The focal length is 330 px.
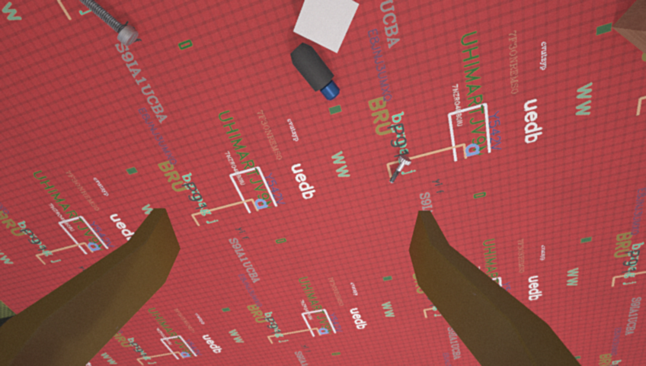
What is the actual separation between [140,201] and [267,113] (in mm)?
176

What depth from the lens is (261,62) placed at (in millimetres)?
277

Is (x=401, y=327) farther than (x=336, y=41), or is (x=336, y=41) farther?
(x=401, y=327)

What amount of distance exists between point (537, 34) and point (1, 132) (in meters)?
0.488

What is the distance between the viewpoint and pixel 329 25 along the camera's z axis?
0.754 ft

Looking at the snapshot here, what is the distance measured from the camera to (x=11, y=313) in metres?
1.555

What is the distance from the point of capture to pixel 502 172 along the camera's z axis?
0.319 meters

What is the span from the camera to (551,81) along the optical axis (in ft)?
0.902

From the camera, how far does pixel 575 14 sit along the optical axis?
9.83 inches

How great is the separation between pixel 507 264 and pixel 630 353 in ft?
0.834

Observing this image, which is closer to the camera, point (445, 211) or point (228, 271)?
point (445, 211)

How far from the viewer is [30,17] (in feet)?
0.878

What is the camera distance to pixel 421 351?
46.2 centimetres

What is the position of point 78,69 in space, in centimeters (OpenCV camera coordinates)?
(-21.2, -9.8, 28.7)

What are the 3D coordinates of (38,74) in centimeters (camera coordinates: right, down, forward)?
(-25.0, -9.5, 29.0)

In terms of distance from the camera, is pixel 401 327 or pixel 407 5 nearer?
pixel 407 5

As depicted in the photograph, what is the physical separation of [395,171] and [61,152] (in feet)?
1.085
